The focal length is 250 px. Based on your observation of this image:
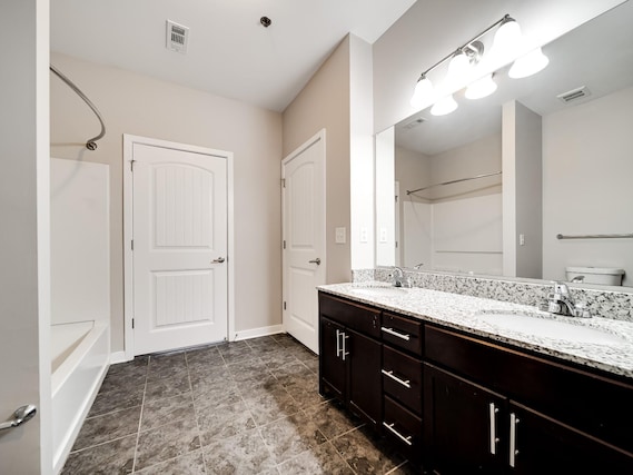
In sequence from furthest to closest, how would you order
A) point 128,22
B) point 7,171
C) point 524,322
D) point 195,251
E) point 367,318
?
point 195,251
point 128,22
point 367,318
point 524,322
point 7,171

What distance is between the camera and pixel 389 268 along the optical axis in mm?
1934

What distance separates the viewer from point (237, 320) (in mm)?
2769

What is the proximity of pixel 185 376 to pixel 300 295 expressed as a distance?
119cm

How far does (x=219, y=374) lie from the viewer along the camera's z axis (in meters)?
2.02

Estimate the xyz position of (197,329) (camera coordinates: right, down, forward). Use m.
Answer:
(-1.22, 0.94, 2.56)

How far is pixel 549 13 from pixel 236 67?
86.2 inches

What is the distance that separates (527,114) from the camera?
1.25m

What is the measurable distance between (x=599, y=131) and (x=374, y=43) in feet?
5.59

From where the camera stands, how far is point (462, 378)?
2.99 feet

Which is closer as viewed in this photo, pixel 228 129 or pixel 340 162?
pixel 340 162

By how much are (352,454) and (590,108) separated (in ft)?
6.13

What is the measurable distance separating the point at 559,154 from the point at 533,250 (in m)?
0.44

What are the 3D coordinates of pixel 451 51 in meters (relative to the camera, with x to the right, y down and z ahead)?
(0.81, -1.12, 1.53)

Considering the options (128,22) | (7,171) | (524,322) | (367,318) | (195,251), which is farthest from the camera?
(195,251)

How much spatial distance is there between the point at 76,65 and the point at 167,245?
1695 mm

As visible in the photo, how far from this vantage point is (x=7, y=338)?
31.6 inches

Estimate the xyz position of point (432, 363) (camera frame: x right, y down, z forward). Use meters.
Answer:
(0.46, 0.50, 1.02)

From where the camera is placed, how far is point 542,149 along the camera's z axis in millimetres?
1171

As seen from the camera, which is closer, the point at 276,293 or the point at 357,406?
the point at 357,406

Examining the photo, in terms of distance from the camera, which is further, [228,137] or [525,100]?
[228,137]

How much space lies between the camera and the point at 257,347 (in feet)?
8.36

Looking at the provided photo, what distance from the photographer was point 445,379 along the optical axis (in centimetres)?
96
